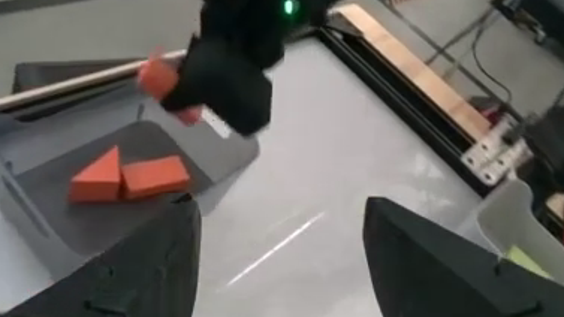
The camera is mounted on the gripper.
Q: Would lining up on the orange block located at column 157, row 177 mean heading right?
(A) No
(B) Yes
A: (A) No
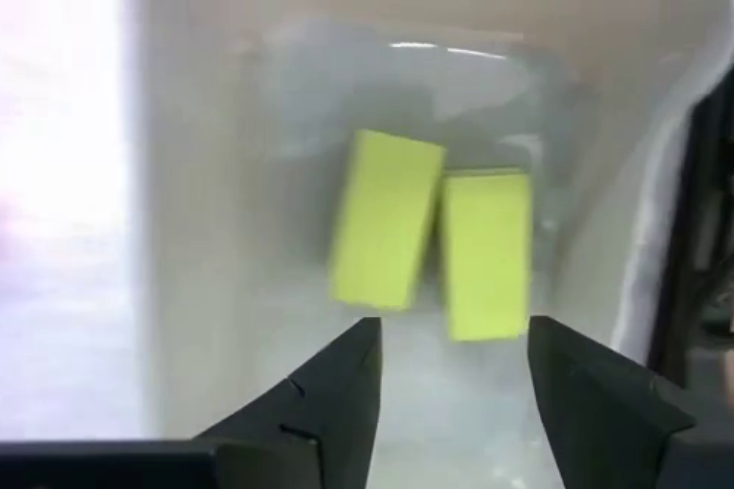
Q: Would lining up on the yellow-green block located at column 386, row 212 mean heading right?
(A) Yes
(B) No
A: (B) No
